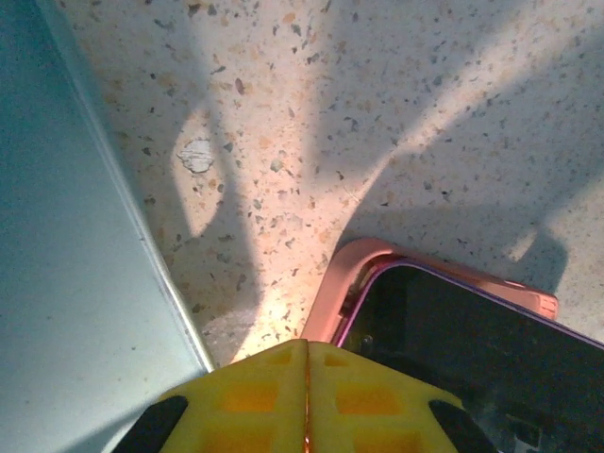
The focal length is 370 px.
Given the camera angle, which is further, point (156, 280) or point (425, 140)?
point (425, 140)

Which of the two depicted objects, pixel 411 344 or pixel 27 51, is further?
pixel 411 344

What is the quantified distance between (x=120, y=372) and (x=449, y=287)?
0.093m

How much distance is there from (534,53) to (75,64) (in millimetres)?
156

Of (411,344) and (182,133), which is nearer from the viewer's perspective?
(182,133)

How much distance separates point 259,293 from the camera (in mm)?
108

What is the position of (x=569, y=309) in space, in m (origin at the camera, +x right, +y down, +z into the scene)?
(0.161, 0.050, 0.219)

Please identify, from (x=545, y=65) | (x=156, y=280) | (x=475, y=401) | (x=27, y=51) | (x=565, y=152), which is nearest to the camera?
(x=27, y=51)

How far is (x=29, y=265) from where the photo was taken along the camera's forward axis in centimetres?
7.8

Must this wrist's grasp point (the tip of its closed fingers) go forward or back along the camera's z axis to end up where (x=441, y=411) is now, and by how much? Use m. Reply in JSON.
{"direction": "back", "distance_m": 0.033}

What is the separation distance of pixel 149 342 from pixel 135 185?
4.1 centimetres

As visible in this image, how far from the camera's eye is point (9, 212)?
0.073 m

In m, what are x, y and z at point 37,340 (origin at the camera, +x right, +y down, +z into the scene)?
(-0.059, 0.025, 0.081)

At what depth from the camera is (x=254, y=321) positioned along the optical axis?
11.0 centimetres

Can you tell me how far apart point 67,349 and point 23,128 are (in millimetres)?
50

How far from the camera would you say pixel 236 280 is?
0.338 feet

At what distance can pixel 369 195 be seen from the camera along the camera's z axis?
119 millimetres

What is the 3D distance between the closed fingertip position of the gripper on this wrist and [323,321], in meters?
0.016

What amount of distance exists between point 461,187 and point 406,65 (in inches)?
2.09

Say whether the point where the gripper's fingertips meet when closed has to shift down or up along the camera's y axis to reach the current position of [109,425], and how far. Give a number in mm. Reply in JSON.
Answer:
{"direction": "down", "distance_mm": 17}

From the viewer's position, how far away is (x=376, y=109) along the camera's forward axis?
0.367ft

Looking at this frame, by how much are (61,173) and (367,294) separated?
0.081m

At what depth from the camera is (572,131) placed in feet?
0.558

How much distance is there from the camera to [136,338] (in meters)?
0.092

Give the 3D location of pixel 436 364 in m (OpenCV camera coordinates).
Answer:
(0.040, 0.041, 0.108)

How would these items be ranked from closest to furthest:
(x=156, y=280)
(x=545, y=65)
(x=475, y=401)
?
1. (x=156, y=280)
2. (x=475, y=401)
3. (x=545, y=65)

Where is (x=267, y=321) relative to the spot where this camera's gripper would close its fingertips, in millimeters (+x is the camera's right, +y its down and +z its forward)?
(-12, -5, 19)
